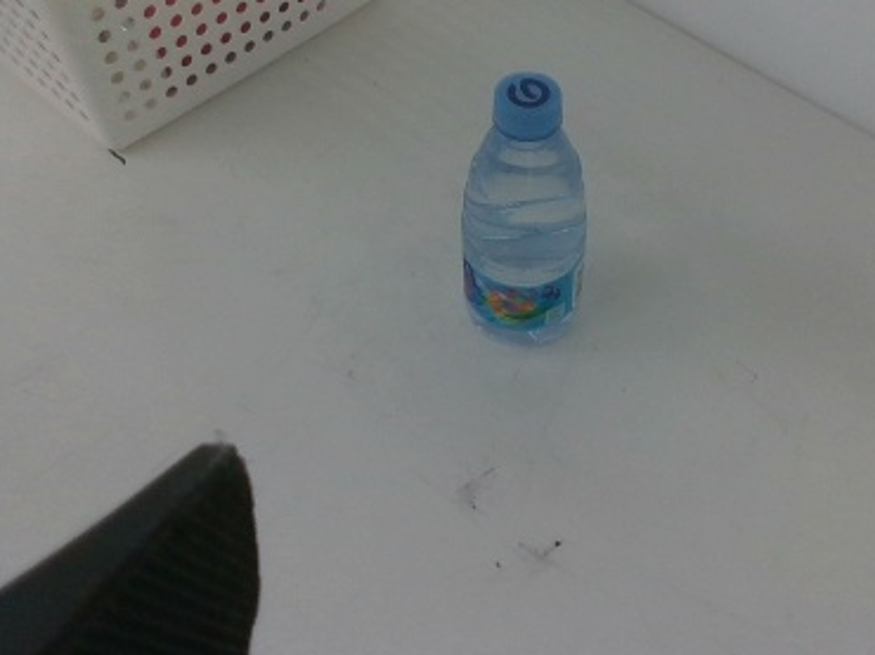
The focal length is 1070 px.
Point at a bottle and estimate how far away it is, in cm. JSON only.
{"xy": [521, 202], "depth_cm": 50.0}
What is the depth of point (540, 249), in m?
0.521
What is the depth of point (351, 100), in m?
0.716
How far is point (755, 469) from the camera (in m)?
0.549
